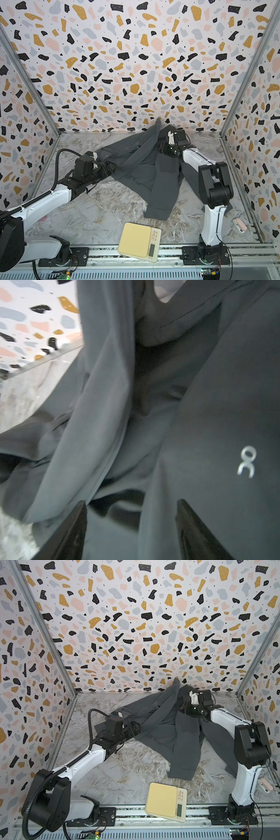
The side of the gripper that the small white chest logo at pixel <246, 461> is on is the right.
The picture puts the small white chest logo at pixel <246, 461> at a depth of 13.3 cm.
